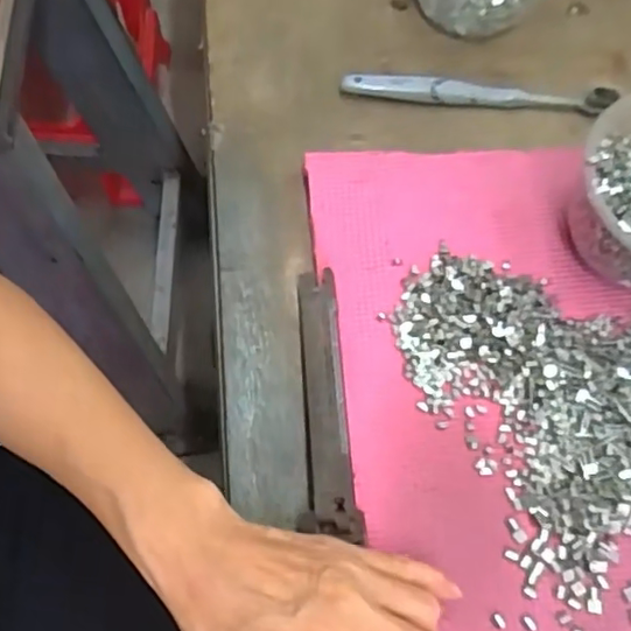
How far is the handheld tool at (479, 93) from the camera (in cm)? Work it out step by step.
Edge pixels: (340, 84), (614, 103)
Physical size parallel to the image plane ~ 18.3 cm
Apparent size = sqrt((614 - 340)**2 + (103 - 84)**2) = 275 px
Focal length ~ 680 px
Distance from the camera = focal length * physical size / apparent size = 680 * 18.3 / 275 = 45.3 cm
